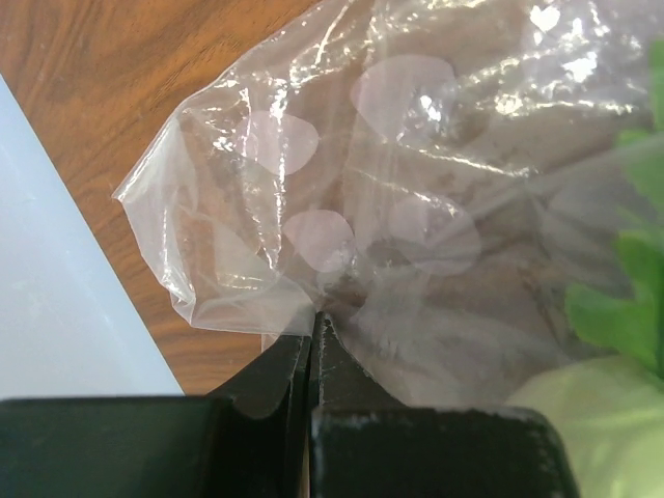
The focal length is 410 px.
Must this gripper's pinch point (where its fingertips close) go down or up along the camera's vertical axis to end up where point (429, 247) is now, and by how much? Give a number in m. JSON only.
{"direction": "up", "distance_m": 0.026}

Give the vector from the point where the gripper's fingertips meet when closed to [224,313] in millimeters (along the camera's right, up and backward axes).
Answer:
(-42, -3, -30)

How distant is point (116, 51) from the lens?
15.2 cm

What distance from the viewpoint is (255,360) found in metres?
0.097

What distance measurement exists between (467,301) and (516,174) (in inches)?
1.63

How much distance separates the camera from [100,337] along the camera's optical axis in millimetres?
253

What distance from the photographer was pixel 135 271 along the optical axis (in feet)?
0.706

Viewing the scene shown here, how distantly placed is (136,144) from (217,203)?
4.9cm

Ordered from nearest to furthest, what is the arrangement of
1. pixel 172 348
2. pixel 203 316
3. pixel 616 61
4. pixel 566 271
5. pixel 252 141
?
1. pixel 616 61
2. pixel 566 271
3. pixel 252 141
4. pixel 203 316
5. pixel 172 348

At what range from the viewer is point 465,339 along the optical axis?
129 mm

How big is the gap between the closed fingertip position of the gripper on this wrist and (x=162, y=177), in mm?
86

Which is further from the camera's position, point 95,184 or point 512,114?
point 95,184

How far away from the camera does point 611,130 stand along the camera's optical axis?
0.289 feet

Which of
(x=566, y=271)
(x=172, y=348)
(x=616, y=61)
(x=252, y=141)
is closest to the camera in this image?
(x=616, y=61)

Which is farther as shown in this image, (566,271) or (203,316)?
(203,316)

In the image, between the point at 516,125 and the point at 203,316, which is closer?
the point at 516,125

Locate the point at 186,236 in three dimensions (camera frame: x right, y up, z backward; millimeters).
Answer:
(-65, 7, -171)

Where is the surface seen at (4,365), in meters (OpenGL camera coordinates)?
(-0.177, -0.060, -0.211)

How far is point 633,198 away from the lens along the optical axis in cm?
8.9

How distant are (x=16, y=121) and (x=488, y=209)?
0.804 feet

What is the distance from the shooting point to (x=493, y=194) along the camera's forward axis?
0.349 ft

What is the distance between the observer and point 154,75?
5.76 inches

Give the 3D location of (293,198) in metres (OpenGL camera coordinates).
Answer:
(-0.016, 0.018, -0.138)

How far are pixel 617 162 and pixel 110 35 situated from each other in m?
0.171

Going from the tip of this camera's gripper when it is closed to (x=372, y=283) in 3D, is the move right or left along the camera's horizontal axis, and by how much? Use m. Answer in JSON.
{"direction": "right", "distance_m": 0.020}

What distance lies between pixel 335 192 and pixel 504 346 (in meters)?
0.071

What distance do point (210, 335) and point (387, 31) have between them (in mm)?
159
